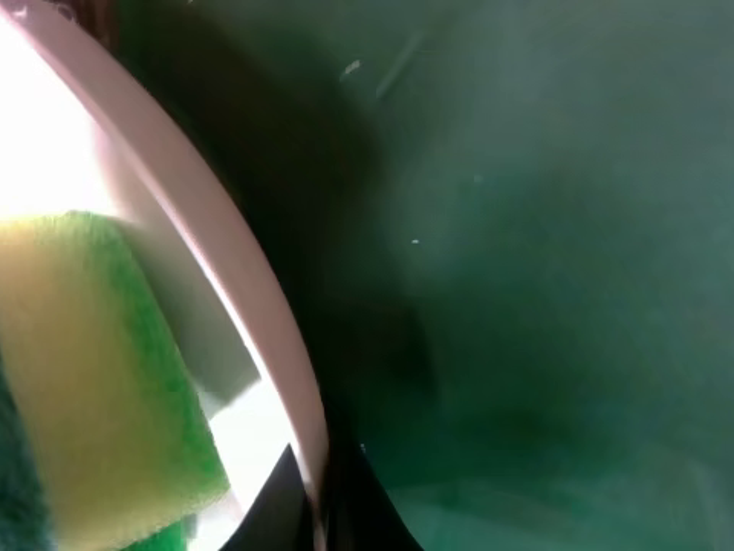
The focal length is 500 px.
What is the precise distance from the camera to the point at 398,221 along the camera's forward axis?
0.075 meters

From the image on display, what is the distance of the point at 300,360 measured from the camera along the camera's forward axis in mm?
82

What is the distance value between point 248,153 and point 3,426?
0.179 feet

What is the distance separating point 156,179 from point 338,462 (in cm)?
5.3

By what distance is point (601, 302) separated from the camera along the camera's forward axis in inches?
2.70

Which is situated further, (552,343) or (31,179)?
(31,179)

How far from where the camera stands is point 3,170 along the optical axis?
4.06 inches

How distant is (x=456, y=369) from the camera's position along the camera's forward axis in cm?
8.2

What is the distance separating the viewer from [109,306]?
0.078 metres

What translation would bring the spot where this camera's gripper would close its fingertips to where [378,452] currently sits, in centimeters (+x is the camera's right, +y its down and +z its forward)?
(1.1, -0.1, 0.1)

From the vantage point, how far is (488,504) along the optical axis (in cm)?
9.1

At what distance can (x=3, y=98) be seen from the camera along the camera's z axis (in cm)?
9.5

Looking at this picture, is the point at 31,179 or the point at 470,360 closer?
the point at 470,360

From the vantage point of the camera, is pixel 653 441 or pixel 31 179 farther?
pixel 31 179

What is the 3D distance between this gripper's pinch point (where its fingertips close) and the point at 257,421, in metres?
0.015

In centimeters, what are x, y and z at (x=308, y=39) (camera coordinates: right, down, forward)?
(-0.8, -3.3, 6.9)

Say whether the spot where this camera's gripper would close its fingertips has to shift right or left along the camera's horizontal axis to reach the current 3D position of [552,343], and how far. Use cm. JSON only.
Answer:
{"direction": "right", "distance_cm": 3.5}

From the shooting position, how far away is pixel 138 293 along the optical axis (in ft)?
0.268

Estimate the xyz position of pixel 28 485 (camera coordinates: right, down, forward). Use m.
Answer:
(-0.048, 0.030, 0.065)

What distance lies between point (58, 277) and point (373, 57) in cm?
5.9

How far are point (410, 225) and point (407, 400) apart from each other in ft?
0.106

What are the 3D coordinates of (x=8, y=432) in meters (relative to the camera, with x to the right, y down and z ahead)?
(-0.051, 0.022, 0.066)

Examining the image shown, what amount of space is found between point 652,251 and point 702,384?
2.0cm

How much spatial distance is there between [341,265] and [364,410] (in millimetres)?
29
